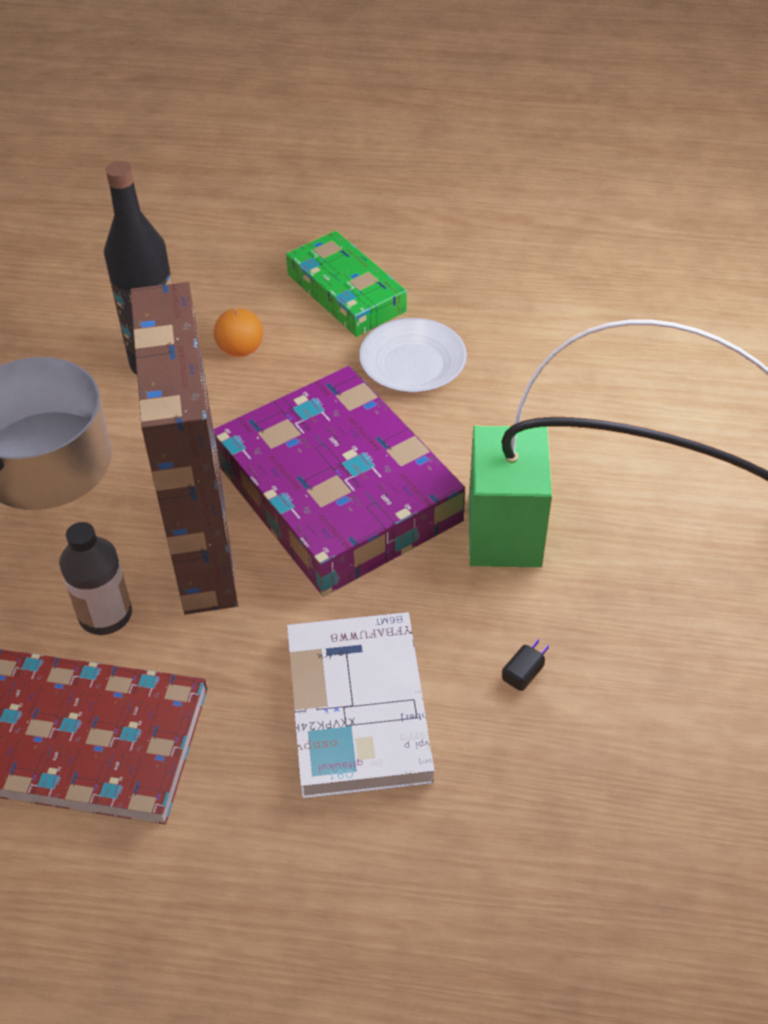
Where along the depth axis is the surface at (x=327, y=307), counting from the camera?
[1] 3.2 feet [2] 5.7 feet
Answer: 2
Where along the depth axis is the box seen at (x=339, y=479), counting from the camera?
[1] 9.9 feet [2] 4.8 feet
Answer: 2
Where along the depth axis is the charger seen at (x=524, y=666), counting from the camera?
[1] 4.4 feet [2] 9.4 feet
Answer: 1
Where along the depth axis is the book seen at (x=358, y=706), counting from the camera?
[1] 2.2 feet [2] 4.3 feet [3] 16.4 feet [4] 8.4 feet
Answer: 2
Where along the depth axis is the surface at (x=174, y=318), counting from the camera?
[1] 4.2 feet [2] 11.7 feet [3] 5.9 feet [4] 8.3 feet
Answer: 1
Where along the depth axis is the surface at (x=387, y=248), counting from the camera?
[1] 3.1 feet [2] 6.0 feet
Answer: 2
